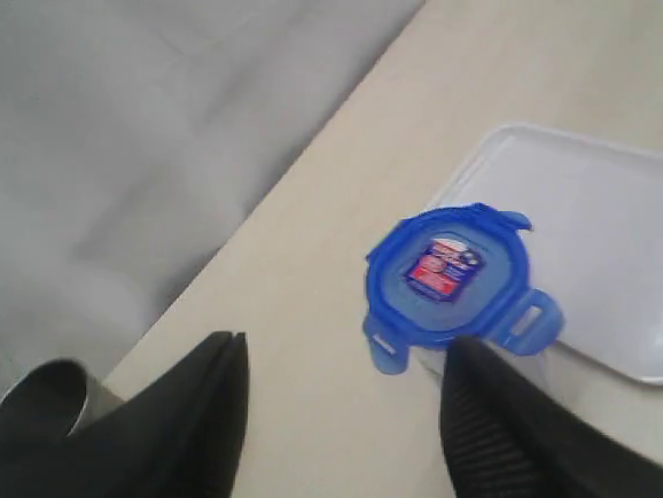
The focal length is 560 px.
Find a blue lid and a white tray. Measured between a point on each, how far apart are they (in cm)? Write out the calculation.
Blue lid: at (449, 272), depth ≈ 29.4 cm
White tray: at (622, 243), depth ≈ 45.7 cm
Difference in the image plane ≈ 16.8 cm
Depth difference = 45.7 - 29.4 = 16.3 cm
Total distance = √(difference in the image plane² + depth difference²) = √(16.8² + 16.3²) = 23.4 cm
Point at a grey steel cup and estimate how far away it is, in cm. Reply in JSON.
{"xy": [56, 401], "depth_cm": 44.2}
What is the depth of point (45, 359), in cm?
57.0
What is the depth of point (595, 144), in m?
0.527
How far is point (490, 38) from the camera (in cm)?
70.4
